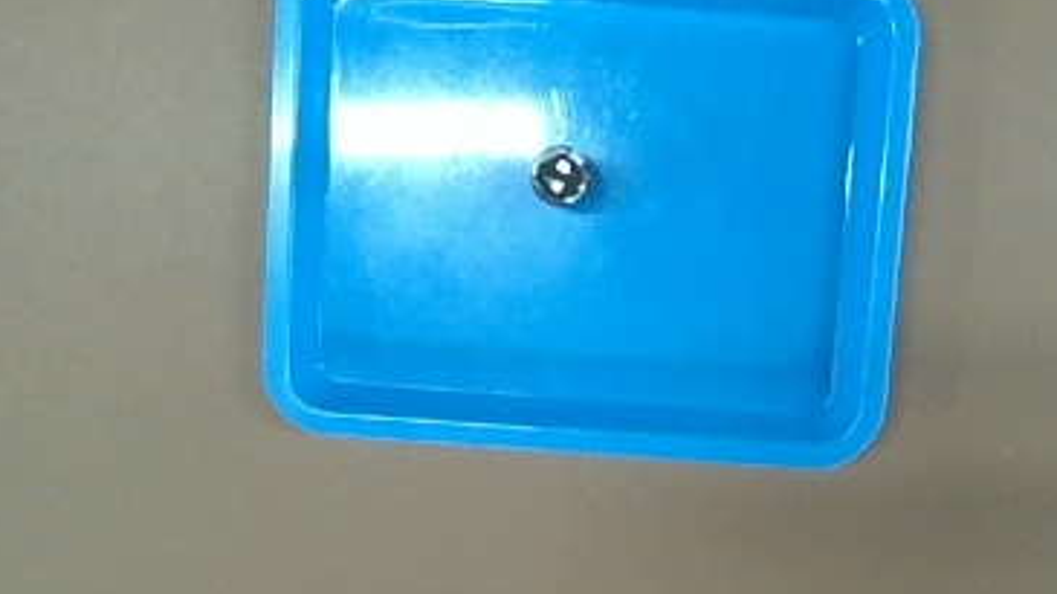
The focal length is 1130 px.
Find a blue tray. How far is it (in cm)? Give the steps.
Position in the image: (589, 186)
Opposite edges: (269, 177), (902, 221)
Size in pixels = sqrt((902 - 269)^2 + (221 - 177)^2) = 635 px
Actual size: about 33.5 cm
Depth = focal length * actual size / size in pixels = 1130 * 33.5 / 635 = 59.6 cm
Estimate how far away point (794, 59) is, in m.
0.61
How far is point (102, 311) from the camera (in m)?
0.62
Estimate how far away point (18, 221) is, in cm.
61.7
